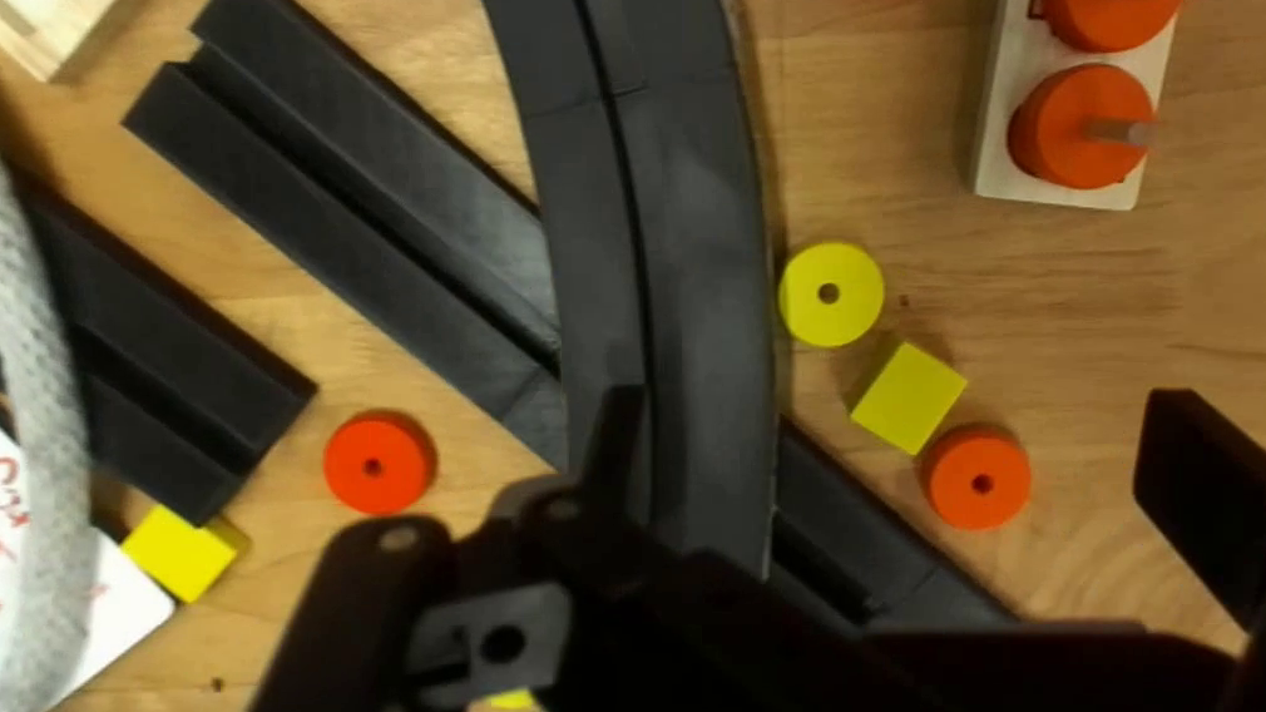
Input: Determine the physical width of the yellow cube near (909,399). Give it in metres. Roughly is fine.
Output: I'd say 0.03 m.
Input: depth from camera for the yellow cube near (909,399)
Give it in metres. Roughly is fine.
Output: Looks like 0.32 m.
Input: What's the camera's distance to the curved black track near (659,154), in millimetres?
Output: The depth is 268 mm.
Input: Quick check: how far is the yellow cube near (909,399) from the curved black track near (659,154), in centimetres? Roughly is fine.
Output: Looks like 12 cm.
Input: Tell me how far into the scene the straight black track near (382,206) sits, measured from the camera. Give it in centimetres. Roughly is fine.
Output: 31 cm, roughly.
